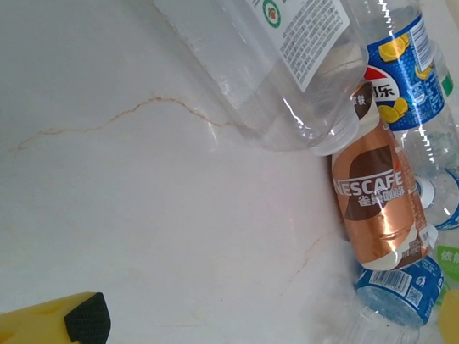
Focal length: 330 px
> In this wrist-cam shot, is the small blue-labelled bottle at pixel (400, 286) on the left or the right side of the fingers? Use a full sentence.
The lateral correction needed for the small blue-labelled bottle at pixel (400, 286) is to the right.
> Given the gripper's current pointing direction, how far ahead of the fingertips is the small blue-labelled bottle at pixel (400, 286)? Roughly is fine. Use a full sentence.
In the pointing direction, the distance still to close between the jaws and the small blue-labelled bottle at pixel (400, 286) is 13 centimetres.
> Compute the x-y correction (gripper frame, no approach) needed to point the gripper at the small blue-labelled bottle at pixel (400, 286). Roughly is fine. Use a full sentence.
The sideways and vertical offset from the gripper's axis to the small blue-labelled bottle at pixel (400, 286) is 10 centimetres right and 11 centimetres down.
